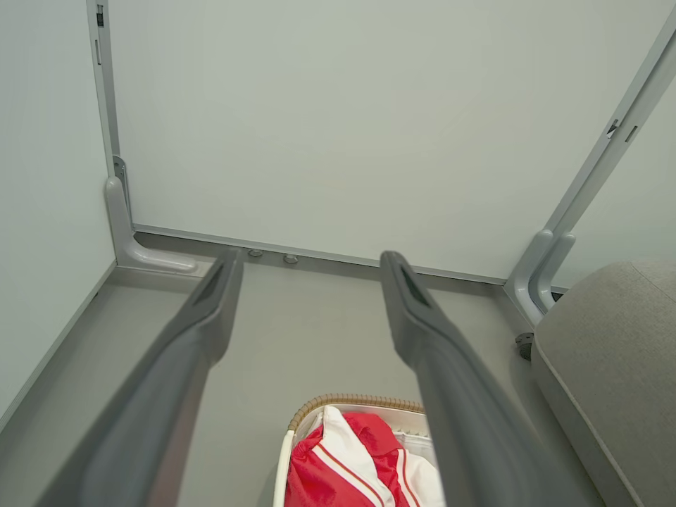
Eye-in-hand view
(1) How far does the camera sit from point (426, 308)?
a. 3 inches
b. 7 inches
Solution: a
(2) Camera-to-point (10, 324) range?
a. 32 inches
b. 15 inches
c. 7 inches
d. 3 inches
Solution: b
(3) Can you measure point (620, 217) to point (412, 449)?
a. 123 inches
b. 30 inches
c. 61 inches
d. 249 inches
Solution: b
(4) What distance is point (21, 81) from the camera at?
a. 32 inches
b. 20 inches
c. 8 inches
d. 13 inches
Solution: d
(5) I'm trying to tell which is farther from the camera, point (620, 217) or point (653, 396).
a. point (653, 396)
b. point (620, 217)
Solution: b
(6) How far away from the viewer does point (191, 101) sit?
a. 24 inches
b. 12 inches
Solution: a
